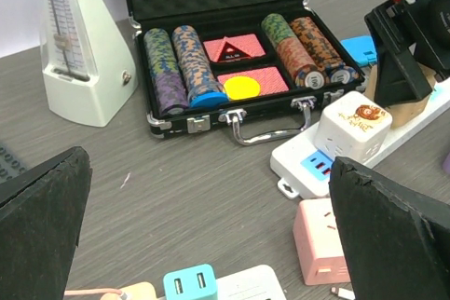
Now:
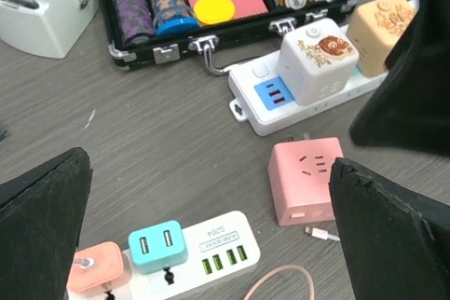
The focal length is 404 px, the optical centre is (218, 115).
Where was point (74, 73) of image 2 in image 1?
[113, 139]
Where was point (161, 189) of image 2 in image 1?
[190, 246]
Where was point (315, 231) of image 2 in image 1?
[341, 291]
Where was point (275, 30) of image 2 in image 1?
[296, 106]
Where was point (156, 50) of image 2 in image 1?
[189, 120]
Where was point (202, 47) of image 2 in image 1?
[231, 119]
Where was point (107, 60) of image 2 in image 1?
[144, 129]
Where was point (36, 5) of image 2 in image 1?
[88, 78]
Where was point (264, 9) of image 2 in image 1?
[286, 89]
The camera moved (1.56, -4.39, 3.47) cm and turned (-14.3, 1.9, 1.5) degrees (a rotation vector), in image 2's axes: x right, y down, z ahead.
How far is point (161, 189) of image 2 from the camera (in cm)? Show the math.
Match in image 1: (190, 246)
Lens distortion: small
Without the rotation = (190, 246) rotated by (14.3, -1.9, -1.5) degrees = (180, 142)
Disparity in y = 142 - 189 = -47 px
Pixels from centre = 142 - 115 = 27 px
Depth = (focal length * move down - pixels from centre * move ahead) / disparity = (404 * (-4.39) - 27 * 3.47) / (-47) = (-1773.56 - 93.69) / (-47) = -1867.25 / (-47) = 39.7 cm
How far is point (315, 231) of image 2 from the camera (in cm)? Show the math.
Match in image 1: (341, 291)
Lens distortion: small
Without the rotation = (341, 291) rotated by (14.3, -1.9, -1.5) degrees = (321, 177)
Disparity in y = 177 - 231 = -54 px
Pixels from centre = 177 - 115 = 62 px
Depth = (focal length * move down - pixels from centre * move ahead) / disparity = (404 * (-4.39) - 62 * 3.47) / (-54) = (-1773.56 - 215.14) / (-54) = -1988.7 / (-54) = 36.8 cm
